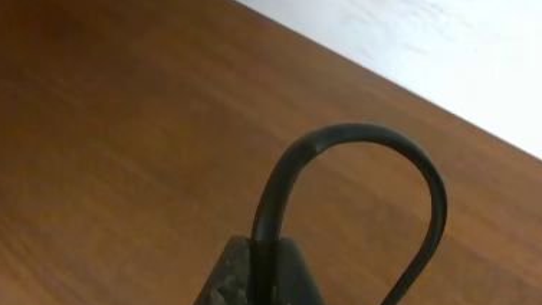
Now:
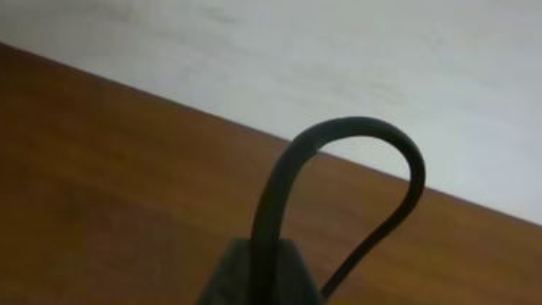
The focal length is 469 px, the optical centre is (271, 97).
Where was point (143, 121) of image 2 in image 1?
[295, 62]
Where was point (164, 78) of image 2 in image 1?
[323, 22]
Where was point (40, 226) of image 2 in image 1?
[193, 142]
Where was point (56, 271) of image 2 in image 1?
[203, 185]
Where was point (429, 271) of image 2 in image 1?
out of view
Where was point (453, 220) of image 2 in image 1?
out of view
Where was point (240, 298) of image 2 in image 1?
on the gripper
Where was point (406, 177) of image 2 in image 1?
out of view
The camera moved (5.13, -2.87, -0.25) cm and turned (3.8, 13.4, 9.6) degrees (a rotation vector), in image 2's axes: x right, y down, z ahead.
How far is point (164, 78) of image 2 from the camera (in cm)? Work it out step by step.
Same point in image 1: (323, 22)
Lens distortion: small
Without the rotation = (323, 22) rotated by (-3.8, -13.4, -9.6) degrees = (203, 55)
Parallax in x = 203 − 164 = 39 px
Pixels from centre = 203 − 271 = -68 px
Depth = (focal length × move right − pixels from centre × move ahead) / parallax = (469 × 5.13 − (-68) × (-0.25)) / 39 = (2405.97 − 17) / 39 = 2388.97 / 39 = 61.3 cm
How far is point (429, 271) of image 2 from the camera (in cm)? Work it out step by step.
Same point in image 1: out of view, so can't triangulate
Depth by eye ≈ 53.6 cm
